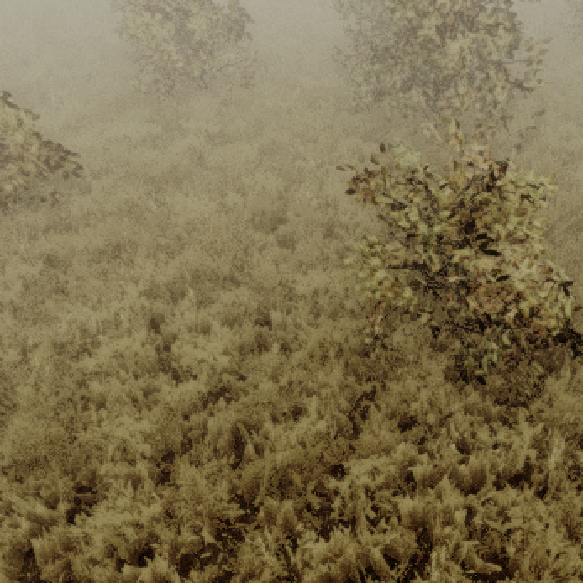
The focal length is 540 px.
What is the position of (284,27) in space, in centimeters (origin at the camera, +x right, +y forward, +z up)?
(-10, 1604, 771)

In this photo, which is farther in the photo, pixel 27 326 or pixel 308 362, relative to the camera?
pixel 27 326

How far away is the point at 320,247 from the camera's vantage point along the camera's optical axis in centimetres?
682

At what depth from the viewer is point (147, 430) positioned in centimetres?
440

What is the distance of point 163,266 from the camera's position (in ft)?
20.3

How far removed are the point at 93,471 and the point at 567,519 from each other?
11.9 ft

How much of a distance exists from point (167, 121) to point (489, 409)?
7.85m

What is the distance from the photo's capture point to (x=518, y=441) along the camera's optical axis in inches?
152

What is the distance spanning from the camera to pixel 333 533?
4028mm

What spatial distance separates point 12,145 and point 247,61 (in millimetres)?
5917

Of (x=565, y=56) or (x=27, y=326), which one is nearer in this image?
(x=27, y=326)

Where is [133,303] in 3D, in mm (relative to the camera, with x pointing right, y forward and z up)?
(-1532, 5728, -123)

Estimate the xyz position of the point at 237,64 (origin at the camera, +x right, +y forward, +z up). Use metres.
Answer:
(-1.04, 11.67, 4.76)

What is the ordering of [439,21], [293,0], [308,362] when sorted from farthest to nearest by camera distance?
[293,0] > [439,21] > [308,362]

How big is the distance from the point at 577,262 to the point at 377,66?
4.96 m

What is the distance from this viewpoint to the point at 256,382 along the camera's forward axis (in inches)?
193

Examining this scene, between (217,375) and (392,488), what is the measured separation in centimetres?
187

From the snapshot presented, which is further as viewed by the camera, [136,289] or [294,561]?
[136,289]

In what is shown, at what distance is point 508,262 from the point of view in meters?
4.08

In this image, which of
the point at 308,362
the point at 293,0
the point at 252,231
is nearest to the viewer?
the point at 308,362

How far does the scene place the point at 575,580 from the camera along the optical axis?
3243 mm

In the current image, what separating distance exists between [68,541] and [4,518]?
0.58m

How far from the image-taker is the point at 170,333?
5681 mm
